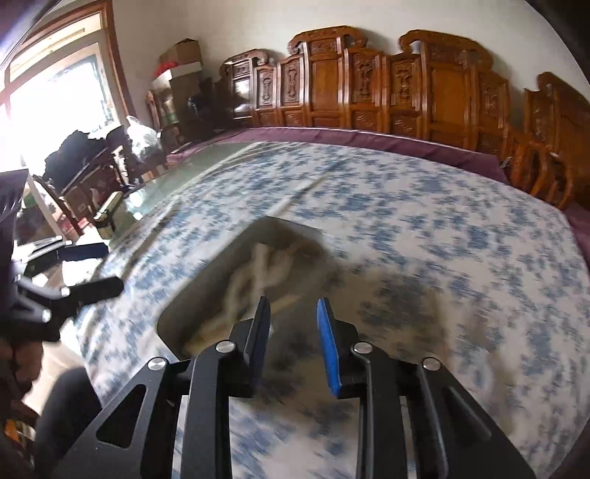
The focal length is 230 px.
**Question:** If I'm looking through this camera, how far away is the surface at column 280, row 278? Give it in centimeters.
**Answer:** About 28.8 centimeters.

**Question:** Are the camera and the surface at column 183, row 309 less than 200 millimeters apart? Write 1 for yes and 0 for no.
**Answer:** 0

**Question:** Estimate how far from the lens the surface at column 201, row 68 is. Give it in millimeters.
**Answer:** About 1383 millimeters.

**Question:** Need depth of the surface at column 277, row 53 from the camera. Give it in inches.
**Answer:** About 44.6 inches.

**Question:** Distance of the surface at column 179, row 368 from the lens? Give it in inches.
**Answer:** About 2.8 inches.

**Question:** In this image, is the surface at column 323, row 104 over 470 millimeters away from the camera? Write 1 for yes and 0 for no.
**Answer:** 1

